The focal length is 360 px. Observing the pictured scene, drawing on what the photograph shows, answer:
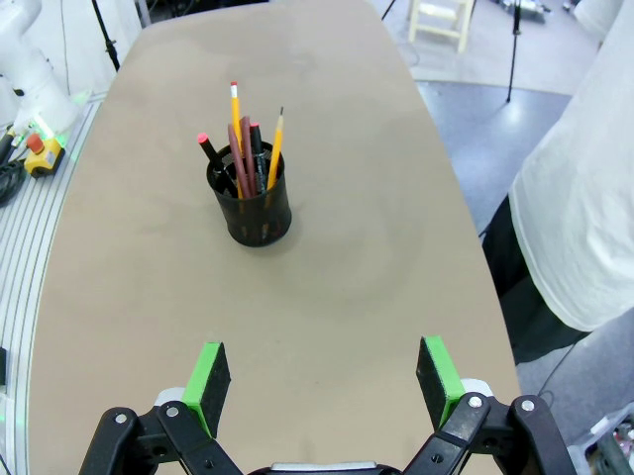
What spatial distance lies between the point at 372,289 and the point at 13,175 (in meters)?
0.908

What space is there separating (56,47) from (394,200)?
1.138 metres

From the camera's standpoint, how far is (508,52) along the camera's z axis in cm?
233.5

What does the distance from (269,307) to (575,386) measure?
4.766ft

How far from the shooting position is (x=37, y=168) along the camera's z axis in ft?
2.160

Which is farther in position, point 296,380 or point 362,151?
point 362,151

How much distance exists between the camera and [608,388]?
1121 mm

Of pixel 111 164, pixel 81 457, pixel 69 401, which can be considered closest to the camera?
pixel 81 457

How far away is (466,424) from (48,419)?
1.548 ft

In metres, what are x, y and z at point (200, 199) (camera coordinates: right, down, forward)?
(-0.157, -0.064, 0.468)

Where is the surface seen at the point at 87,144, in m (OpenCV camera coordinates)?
(-0.409, -0.181, 0.534)

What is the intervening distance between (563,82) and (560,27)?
1.480 metres

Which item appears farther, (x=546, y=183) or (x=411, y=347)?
(x=546, y=183)

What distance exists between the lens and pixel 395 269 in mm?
415

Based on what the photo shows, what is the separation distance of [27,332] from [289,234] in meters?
0.544

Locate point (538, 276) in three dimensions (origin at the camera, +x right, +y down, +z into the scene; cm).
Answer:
(36.8, 5.0, 51.9)

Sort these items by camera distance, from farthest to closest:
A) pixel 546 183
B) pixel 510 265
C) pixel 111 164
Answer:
pixel 510 265 > pixel 111 164 > pixel 546 183

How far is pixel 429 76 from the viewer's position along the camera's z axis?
6.895 ft

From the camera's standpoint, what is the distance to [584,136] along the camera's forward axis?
371 mm

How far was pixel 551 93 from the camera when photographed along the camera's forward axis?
2.105 meters

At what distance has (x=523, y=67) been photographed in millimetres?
2237

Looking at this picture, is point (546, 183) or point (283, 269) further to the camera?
point (546, 183)

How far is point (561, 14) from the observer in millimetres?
3052
